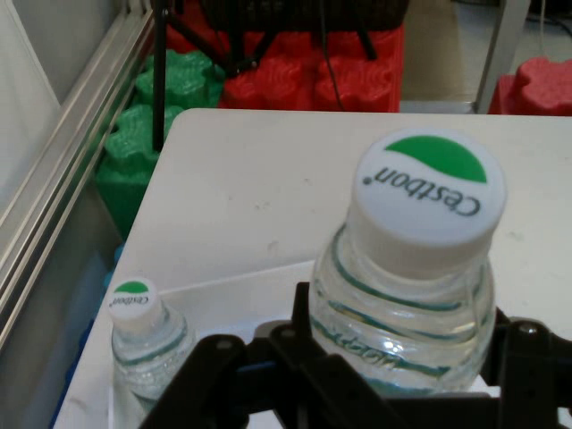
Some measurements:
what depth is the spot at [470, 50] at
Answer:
170.7 centimetres
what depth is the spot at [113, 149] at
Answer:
81.1 centimetres
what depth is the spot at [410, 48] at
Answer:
173.7 centimetres
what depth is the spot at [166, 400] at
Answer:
11.1 centimetres
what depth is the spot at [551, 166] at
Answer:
64.7 centimetres
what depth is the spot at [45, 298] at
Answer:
82.7 centimetres
